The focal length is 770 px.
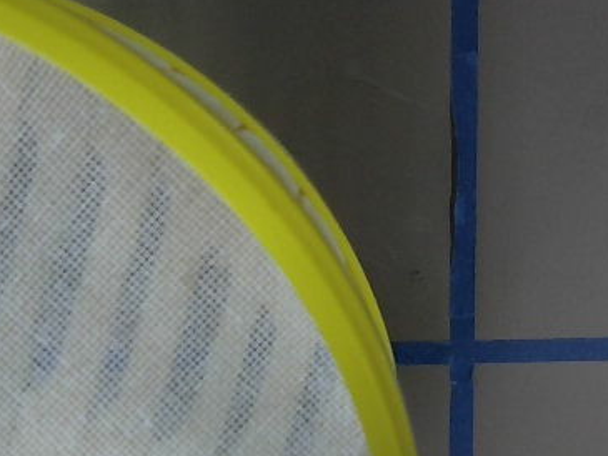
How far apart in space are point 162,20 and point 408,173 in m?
0.11

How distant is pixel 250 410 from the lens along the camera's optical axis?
16.1 cm

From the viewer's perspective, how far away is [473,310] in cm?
30.4

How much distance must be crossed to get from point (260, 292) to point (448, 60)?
164 millimetres

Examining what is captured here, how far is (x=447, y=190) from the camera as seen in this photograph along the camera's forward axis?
0.29m

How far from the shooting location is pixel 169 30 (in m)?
0.29

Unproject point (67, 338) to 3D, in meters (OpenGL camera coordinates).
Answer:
(-0.048, -0.022, -0.159)

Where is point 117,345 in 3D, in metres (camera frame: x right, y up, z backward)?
(-0.038, -0.024, -0.159)

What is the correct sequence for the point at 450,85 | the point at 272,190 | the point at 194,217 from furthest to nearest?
1. the point at 450,85
2. the point at 194,217
3. the point at 272,190

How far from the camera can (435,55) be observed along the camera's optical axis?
0.28 metres

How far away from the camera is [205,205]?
0.488ft

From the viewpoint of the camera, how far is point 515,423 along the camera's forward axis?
1.028ft

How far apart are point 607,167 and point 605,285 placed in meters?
0.05

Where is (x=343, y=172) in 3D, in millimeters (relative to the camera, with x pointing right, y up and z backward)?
(15, 21, -295)

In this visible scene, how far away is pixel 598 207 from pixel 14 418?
8.77 inches

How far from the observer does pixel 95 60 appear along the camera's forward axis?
0.384 ft

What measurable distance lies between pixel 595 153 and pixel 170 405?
19.9 cm

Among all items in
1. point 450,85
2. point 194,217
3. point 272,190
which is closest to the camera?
point 272,190

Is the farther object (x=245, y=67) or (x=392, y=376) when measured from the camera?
(x=245, y=67)

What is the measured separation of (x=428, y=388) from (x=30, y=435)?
0.18 m

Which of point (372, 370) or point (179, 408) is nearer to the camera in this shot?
point (372, 370)

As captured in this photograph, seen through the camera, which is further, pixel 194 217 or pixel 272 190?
pixel 194 217

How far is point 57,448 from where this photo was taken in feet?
0.54
